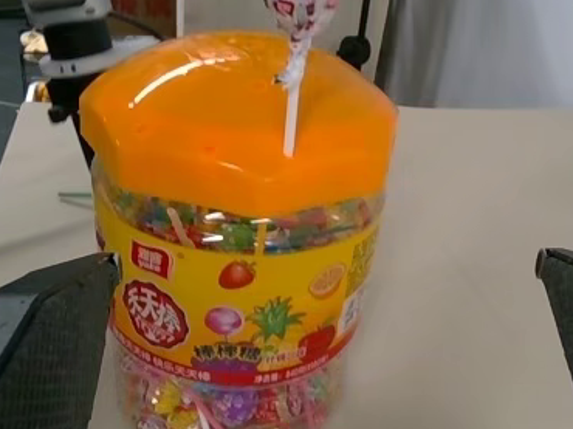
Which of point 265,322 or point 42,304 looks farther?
point 265,322

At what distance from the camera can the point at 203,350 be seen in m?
0.27

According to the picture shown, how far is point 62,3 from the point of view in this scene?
0.38 m

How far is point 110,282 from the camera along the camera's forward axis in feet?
0.34

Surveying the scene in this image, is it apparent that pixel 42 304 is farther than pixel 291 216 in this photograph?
No

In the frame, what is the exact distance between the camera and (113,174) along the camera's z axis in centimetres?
24.1

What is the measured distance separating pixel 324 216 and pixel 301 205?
0.01 m

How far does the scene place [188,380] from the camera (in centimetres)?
28.1

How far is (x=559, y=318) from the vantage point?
0.320ft

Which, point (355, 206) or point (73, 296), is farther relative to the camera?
point (355, 206)

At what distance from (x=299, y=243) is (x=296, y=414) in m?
0.11

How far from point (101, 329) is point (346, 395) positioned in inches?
11.29

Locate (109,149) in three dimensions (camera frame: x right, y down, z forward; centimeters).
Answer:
(-6.9, -2.5, 24.0)

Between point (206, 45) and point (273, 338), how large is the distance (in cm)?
13.3

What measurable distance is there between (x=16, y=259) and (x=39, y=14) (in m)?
0.17

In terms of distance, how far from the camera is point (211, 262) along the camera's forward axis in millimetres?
242

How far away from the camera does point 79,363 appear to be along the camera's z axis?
85 mm

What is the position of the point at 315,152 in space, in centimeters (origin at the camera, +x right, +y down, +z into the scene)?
(1.1, -2.4, 23.6)

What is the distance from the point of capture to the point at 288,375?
0.950 feet

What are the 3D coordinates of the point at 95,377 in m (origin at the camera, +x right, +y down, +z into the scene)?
(-0.029, 0.025, 0.093)

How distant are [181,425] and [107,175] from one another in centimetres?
13.3
